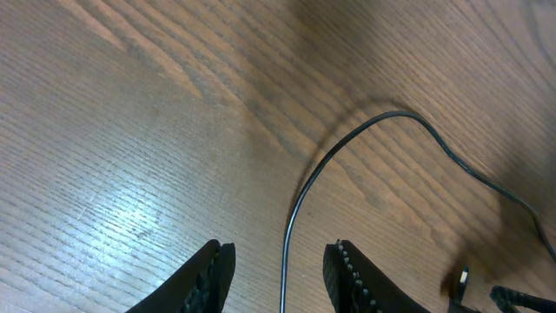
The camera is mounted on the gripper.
Q: what depth is the surface at (16, 289) at
Give it in m.
A: ~0.20 metres
Q: What's the range from the camera to the surface at (167, 210)? Give it in m.
A: ~0.21 metres
Q: In the actual world, the surface at (75, 259) is how far from the surface at (464, 69)? Give it in m.
A: ~0.36 metres
Q: Which is the more distant of the surface at (464, 69) and the surface at (75, 259)?
A: the surface at (464, 69)
Q: Which one is closer up, the surface at (375, 100) or the surface at (116, 164)?
A: the surface at (116, 164)
Q: distance the surface at (167, 210) and the surface at (116, 164)
Give it in m.
A: ~0.05 metres
Q: Guess how far the surface at (465, 23) is from the lens. Give it in m.
A: ~0.25 metres
